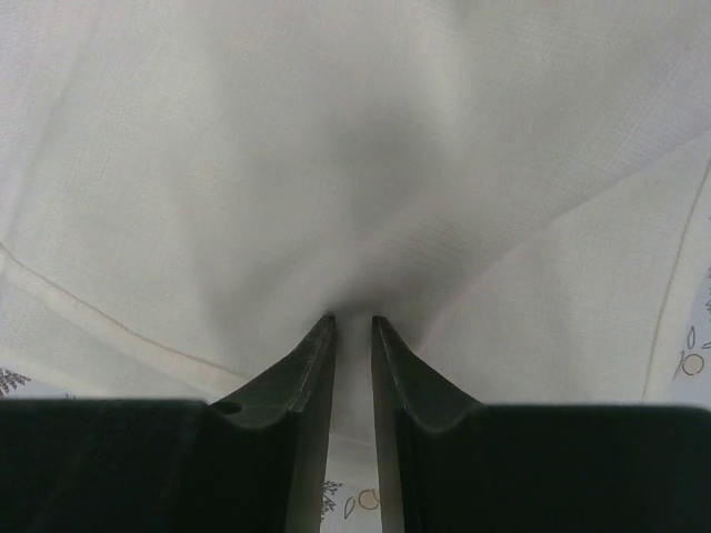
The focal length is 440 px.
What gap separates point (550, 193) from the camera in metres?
0.141

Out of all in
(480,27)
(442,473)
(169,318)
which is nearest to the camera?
(442,473)

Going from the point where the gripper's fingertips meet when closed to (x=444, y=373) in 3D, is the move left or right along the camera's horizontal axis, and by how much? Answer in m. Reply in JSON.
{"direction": "right", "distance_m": 0.033}

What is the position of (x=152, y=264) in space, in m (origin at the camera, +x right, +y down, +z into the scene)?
(-0.072, -0.002, 0.153)

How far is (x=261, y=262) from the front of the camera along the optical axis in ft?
0.494

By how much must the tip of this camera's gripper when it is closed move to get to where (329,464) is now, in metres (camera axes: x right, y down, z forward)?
(-0.009, 0.053, 0.013)

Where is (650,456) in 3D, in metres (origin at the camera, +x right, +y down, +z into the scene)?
(0.022, 0.014, 0.032)

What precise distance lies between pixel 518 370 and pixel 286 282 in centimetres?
8.6

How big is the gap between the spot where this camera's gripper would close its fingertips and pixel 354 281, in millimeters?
16

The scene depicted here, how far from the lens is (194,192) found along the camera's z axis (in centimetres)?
14.8

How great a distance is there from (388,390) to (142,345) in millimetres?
109

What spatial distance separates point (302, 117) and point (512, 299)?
92mm

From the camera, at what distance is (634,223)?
0.141m

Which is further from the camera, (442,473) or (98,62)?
(98,62)

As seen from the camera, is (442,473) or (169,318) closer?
(442,473)

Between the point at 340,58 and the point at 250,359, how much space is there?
4.18 inches

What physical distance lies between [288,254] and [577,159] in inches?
3.91

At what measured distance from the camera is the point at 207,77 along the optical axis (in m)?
0.142

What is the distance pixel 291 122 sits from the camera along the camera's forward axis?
0.142 metres

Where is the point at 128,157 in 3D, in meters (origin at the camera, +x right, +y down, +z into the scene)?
(-0.078, -0.039, 0.148)

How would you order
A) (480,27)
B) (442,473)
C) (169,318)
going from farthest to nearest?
1. (169,318)
2. (480,27)
3. (442,473)

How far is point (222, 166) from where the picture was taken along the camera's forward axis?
146mm

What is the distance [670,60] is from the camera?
0.435 ft

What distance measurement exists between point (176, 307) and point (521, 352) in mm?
122

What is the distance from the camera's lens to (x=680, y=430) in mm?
33

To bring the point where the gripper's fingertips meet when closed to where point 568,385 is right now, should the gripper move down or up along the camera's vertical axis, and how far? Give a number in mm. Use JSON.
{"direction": "down", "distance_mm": 21}
